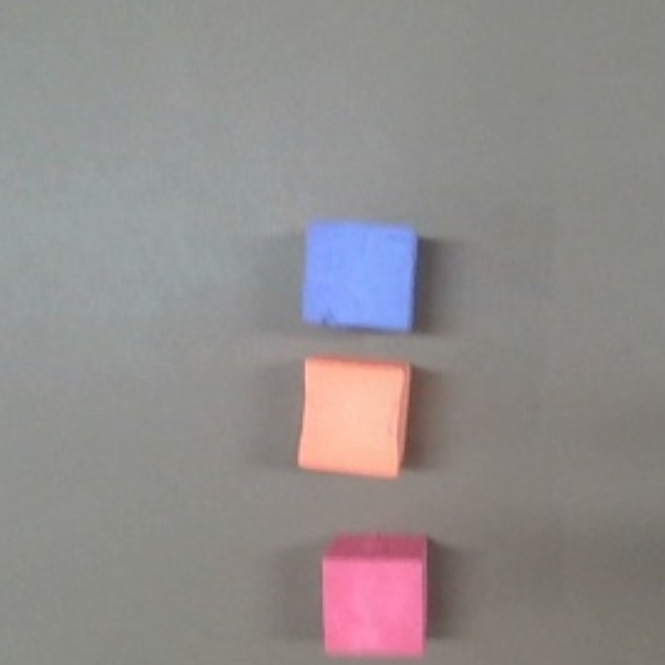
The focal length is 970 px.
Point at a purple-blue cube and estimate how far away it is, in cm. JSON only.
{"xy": [361, 271], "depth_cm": 55.3}
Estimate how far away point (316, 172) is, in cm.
60.4
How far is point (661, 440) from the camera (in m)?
0.612
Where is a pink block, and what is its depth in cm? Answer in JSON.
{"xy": [378, 574], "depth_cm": 57.2}
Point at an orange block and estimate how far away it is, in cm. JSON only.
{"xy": [356, 400], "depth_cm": 55.8}
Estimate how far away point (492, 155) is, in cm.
59.7
